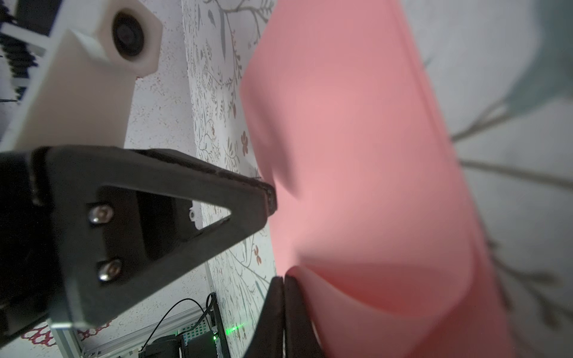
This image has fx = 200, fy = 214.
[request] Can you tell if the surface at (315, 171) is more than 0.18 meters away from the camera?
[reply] No.
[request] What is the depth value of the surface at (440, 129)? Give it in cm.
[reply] About 3.9 centimeters.
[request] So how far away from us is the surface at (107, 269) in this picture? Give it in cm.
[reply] About 7.7 centimeters.
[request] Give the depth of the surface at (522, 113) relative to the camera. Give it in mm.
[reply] About 30 millimeters.
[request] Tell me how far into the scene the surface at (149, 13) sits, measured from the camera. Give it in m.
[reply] About 0.106 meters.
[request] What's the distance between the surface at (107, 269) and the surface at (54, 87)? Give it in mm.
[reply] About 72 millimeters.
